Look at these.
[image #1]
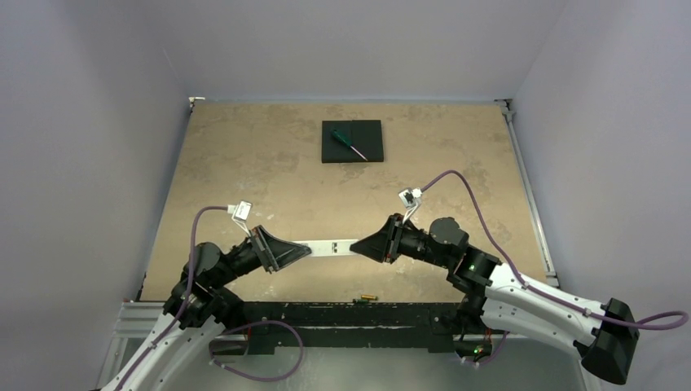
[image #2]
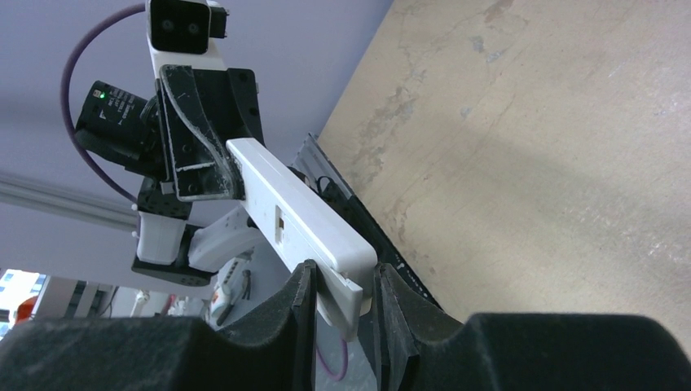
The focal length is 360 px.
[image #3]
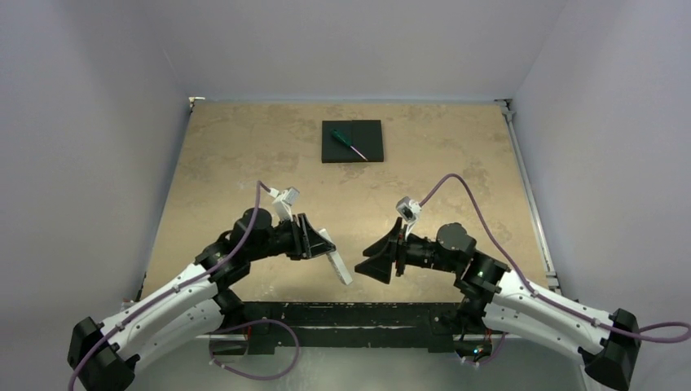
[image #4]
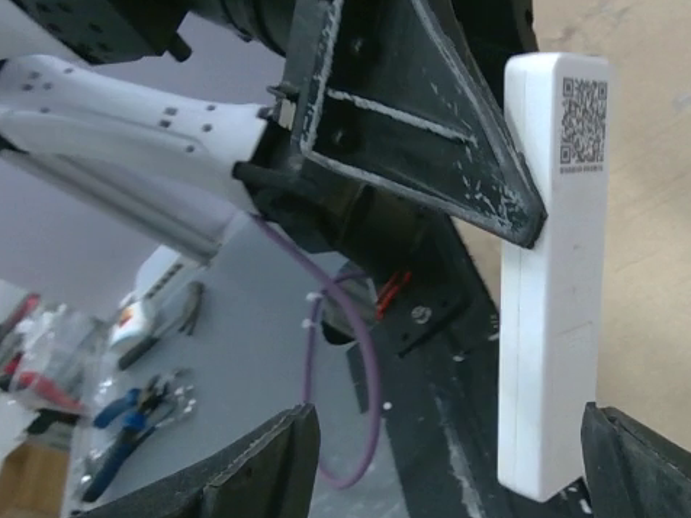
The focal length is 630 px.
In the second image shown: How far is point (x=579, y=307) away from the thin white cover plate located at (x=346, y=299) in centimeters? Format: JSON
{"estimate_cm": 21.3}

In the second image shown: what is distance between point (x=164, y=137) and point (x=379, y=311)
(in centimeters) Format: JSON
{"estimate_cm": 23.3}

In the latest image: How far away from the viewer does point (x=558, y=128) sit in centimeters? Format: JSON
{"estimate_cm": 18.1}

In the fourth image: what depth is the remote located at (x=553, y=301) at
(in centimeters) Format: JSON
{"estimate_cm": 19.2}

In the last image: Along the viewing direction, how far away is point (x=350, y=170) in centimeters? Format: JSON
{"estimate_cm": 21.6}

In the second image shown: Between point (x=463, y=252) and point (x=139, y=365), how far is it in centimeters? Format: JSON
{"estimate_cm": 35.5}

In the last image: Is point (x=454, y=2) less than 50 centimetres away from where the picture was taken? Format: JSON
{"estimate": true}

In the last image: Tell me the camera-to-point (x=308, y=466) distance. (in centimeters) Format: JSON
{"estimate_cm": 13.7}

